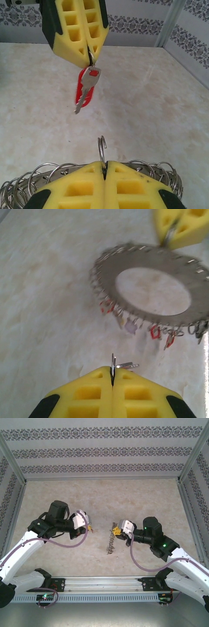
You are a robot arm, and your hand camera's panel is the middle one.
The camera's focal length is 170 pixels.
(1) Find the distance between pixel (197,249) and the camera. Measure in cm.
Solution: 42.1 centimeters
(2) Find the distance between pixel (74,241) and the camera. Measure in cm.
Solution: 50.5 centimeters
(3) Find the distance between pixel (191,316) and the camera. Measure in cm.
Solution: 17.6 centimeters
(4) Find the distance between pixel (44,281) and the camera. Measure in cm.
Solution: 44.6 centimeters
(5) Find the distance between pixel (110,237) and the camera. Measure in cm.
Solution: 49.1 centimeters
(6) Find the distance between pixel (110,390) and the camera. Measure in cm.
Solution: 6.7 centimeters
